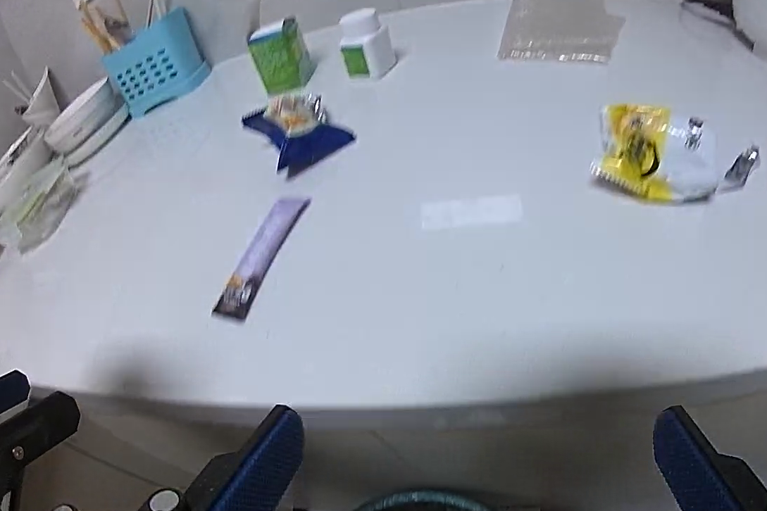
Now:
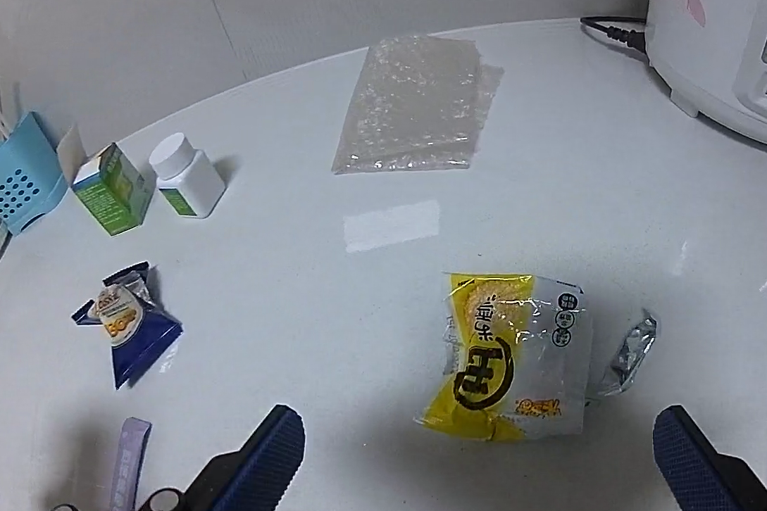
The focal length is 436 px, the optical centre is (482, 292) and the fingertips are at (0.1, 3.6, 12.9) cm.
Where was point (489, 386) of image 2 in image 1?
[644, 163]
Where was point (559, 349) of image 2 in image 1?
[691, 152]
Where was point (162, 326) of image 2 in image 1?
[335, 133]
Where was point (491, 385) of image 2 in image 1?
[645, 163]
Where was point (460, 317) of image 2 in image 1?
[616, 128]
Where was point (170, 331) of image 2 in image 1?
[342, 137]
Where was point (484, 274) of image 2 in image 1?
[632, 106]
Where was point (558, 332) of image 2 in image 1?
[689, 141]
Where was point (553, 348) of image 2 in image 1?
[686, 152]
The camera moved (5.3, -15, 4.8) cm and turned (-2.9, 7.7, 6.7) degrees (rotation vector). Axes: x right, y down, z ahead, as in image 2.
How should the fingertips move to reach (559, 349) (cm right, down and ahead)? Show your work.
Match in image 1: (691, 152)
Lens distortion: too large to triangulate
Estimated depth ≈ 21.6 cm
Right of the camera = (x − centre x) × depth ÷ focal length = (559 − 482) × 21.6 ÷ 436 = 3.8 cm
Down from the camera = (y − centre y) × depth ÷ focal length = (349 − 292) × 21.6 ÷ 436 = 2.8 cm
Offset = (right, down, depth) − fingertips = (3.8, 2.8, 21.6) − (0.1, 3.6, 12.9) = (3.7, -0.8, 8.7) cm
Between the fingers? no
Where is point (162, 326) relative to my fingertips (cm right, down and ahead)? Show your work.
Match in image 1: (335, 133)
Lens distortion: too large to triangulate
Estimated depth ≈ 24.1 cm
Right of the camera ≈ -22.2 cm
Down from the camera ≈ 2.4 cm
Offset = (right, down, depth) − fingertips = (-22.2, 2.4, 24.1) − (0.1, 3.6, 12.9) = (-22.3, -1.2, 11.2) cm
Between the fingers? no
